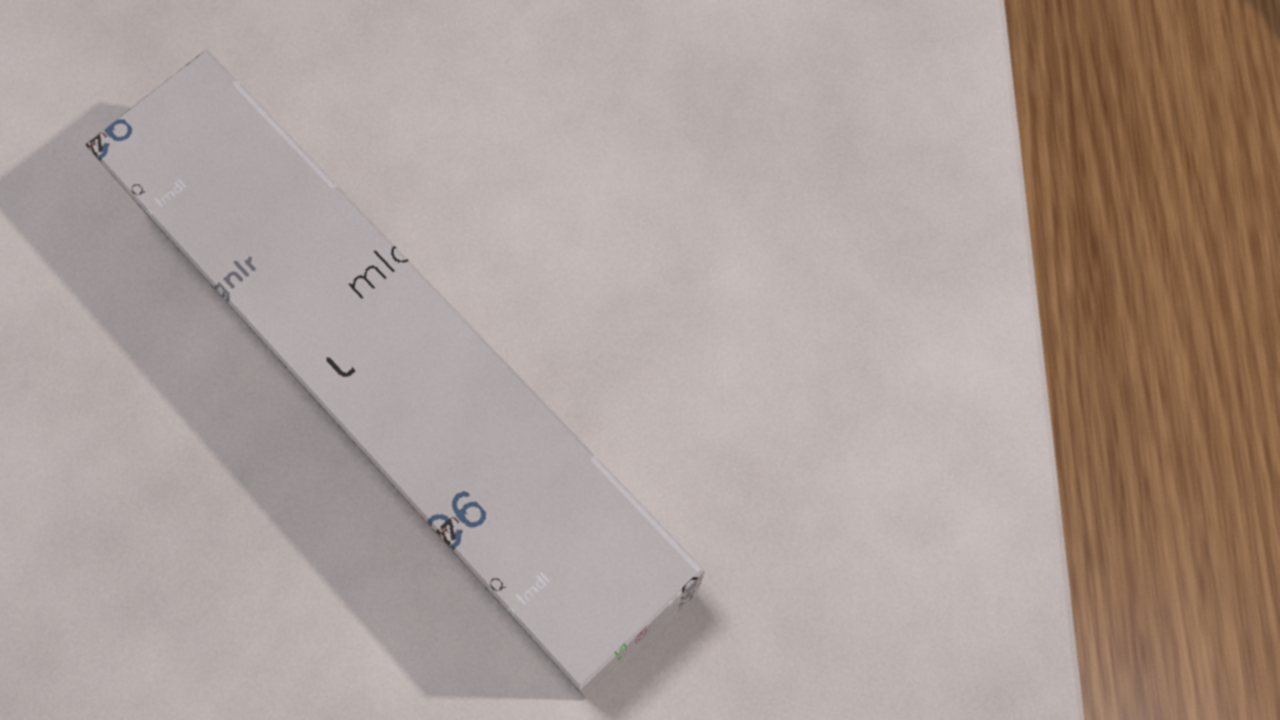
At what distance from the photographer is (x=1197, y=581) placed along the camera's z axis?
1.262 m

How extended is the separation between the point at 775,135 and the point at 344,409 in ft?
0.496

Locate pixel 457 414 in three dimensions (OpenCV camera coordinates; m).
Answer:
(-0.044, 0.013, 0.334)

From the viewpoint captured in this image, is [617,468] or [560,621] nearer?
[560,621]

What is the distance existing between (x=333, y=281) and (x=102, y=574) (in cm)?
10.4

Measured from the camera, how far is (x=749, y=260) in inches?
15.49

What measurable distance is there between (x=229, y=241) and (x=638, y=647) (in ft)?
0.472

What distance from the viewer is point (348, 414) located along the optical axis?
1.096ft

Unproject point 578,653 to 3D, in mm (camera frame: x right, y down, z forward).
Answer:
(-14, 67, 318)

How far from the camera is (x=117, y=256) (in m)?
0.394

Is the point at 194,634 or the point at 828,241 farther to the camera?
the point at 828,241

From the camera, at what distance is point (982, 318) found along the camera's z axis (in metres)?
0.389

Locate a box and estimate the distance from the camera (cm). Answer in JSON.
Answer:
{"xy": [401, 373], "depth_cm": 33.7}

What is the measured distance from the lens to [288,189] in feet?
1.150

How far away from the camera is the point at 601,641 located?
319mm

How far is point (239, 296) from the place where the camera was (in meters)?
0.343

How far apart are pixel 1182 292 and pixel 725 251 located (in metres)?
1.069

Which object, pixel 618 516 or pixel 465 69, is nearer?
pixel 618 516
